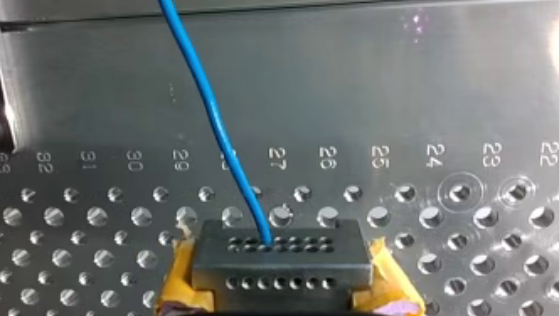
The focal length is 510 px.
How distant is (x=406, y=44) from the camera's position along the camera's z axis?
0.606 feet

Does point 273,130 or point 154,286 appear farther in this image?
point 154,286

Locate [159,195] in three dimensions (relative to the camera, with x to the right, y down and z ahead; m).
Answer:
(-0.051, 0.016, 0.214)

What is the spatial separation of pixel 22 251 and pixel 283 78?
0.471 ft

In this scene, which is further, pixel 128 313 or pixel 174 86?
pixel 128 313

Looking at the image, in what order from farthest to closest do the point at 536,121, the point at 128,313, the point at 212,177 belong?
1. the point at 128,313
2. the point at 212,177
3. the point at 536,121

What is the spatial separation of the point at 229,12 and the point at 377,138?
0.073m

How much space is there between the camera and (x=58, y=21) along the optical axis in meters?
0.199

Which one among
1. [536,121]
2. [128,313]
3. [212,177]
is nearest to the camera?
[536,121]

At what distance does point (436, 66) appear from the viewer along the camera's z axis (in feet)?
0.608

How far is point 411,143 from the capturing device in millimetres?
193

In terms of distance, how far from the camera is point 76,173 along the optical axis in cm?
21.5

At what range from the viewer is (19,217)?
0.735ft

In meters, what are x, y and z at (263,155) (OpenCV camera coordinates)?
(-0.006, -0.001, 0.202)

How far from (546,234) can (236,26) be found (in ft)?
0.465

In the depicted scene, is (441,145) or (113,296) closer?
(441,145)

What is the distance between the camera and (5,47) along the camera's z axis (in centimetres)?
20.4

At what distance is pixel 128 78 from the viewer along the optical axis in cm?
20.1

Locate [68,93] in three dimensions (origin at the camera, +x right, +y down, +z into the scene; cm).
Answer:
(-8.5, -2.6, 20.6)

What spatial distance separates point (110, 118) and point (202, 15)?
0.057 m

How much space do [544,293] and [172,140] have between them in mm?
161

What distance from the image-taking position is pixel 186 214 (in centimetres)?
21.3

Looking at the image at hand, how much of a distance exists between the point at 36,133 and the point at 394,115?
0.481 feet
